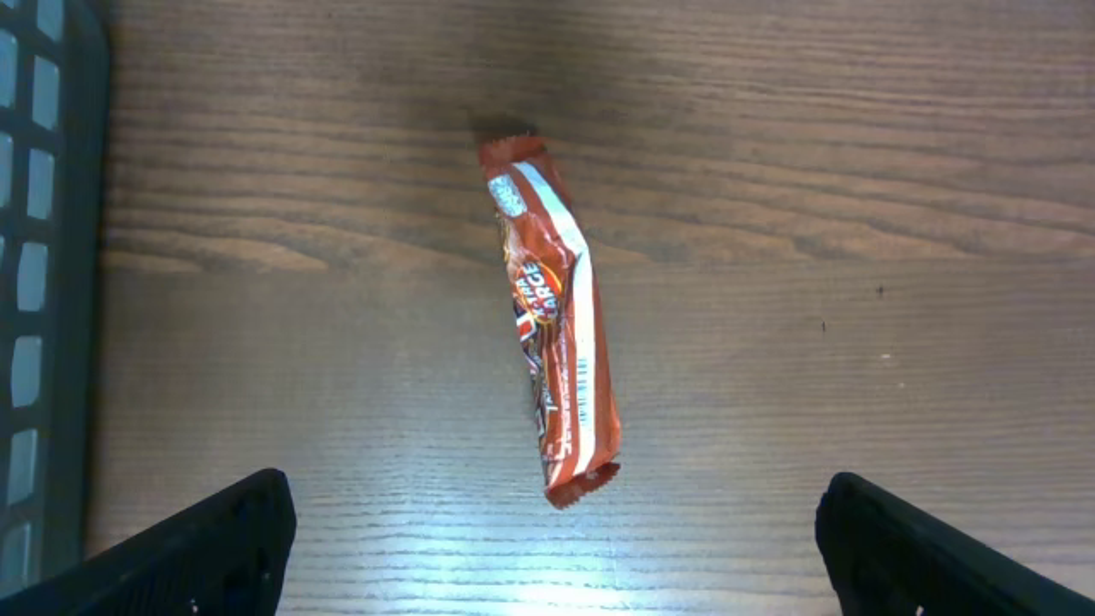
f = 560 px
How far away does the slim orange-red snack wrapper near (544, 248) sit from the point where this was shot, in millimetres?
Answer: Maybe 256 mm.
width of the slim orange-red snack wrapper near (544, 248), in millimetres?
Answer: 42 mm
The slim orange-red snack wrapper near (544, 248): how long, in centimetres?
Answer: I'd guess 16.8 cm.
